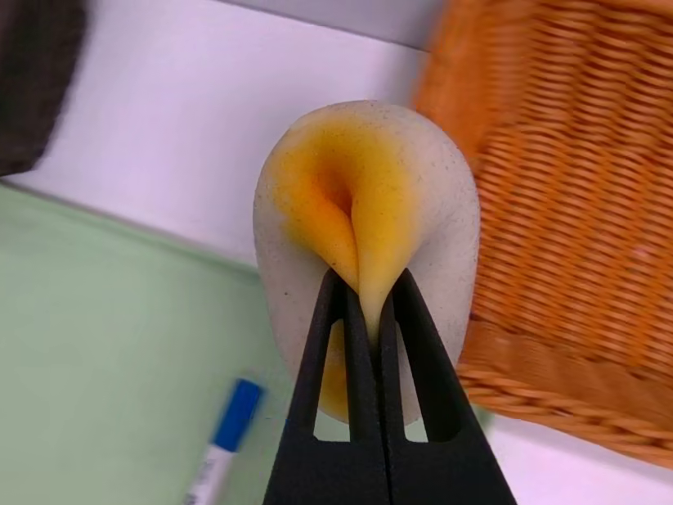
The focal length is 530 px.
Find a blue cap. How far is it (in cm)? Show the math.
Pixel: (240, 410)
Edges: (223, 449), (251, 382)
Span in pixels = √((251 − 223)² + (449 − 382)²) = 73 px
Actual span ≈ 3.9 cm
Depth = focal length × actual span / span in pixels = 530 × 3.9 / 73 = 28.3 cm
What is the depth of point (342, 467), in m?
0.072
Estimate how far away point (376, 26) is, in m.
0.337
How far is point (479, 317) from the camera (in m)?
0.291
